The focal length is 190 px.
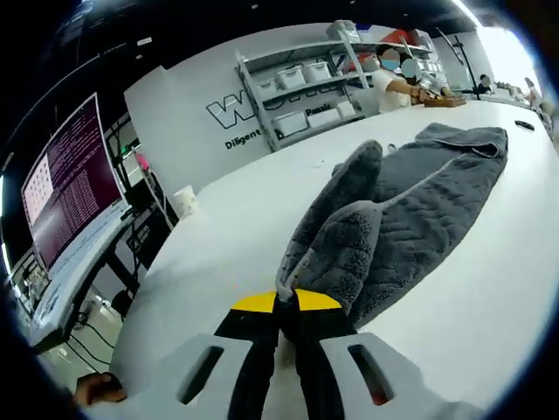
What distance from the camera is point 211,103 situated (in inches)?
86.70

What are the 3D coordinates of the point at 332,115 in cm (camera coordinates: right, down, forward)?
(69.1, -131.7, 229.3)

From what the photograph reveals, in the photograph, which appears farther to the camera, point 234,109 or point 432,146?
point 234,109

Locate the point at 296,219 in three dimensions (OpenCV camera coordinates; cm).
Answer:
(2.0, 1.4, 27.1)

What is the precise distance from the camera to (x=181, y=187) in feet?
7.996

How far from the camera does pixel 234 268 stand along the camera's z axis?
223 millimetres

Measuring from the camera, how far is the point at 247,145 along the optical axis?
2554 mm

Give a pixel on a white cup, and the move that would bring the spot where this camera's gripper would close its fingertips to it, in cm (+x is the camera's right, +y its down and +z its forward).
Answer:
(184, 202), offset (-31.6, -7.3, 41.9)

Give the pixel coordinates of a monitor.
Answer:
[74, 188]

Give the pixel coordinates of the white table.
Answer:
(489, 297)

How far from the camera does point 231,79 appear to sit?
214.0 centimetres

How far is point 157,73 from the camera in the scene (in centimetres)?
171.7

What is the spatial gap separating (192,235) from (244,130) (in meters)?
2.421

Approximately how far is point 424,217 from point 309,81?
95.32 inches

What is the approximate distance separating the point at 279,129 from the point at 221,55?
5.128ft

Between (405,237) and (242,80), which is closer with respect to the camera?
(405,237)

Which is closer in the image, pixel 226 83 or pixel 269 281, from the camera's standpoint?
pixel 269 281

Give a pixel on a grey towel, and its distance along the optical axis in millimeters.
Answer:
[411,202], 170 millimeters

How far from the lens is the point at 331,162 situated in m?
0.448

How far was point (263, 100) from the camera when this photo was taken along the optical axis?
191.3 centimetres

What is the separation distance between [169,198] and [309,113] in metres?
2.504
